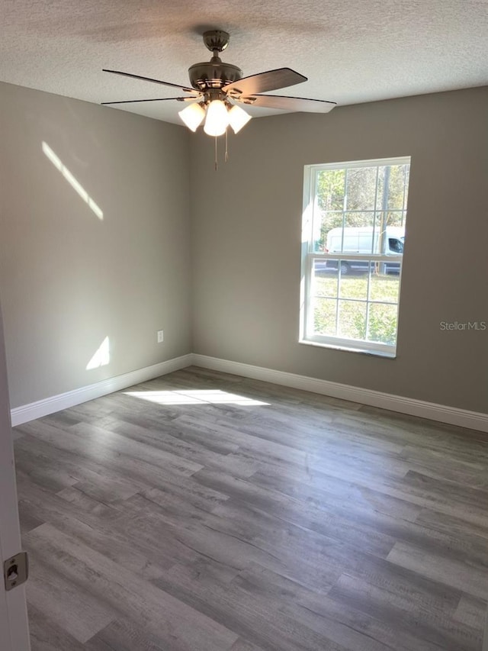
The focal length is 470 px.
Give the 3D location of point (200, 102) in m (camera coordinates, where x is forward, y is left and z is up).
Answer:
(2.40, 0.22, 1.13)

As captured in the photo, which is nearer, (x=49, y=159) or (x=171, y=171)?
(x=49, y=159)

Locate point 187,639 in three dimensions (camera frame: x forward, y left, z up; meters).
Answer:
(1.75, 0.21, -1.17)

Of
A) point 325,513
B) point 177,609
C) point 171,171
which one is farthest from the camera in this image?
point 171,171

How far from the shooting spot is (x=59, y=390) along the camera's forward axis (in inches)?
151

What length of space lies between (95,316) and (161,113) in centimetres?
183

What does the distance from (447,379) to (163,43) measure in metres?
2.99

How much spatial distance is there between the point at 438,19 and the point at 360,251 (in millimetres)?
2010

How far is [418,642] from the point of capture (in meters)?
1.75

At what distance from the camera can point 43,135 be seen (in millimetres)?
3475

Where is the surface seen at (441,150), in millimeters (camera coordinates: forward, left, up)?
(3416, -1434, 1266)

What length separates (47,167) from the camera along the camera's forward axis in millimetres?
3521

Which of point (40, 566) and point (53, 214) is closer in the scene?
point (40, 566)

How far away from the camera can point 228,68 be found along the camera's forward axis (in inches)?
88.0

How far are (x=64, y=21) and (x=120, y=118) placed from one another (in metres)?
1.86

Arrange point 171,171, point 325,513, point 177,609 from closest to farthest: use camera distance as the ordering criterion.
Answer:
point 177,609 < point 325,513 < point 171,171

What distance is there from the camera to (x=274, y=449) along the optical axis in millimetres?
3215

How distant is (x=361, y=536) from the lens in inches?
92.3

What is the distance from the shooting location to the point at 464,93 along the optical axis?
3266mm

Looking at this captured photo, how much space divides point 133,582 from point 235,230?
3279 millimetres

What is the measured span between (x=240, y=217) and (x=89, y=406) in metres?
2.20

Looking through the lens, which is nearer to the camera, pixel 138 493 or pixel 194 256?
pixel 138 493

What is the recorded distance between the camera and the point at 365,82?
3102 mm
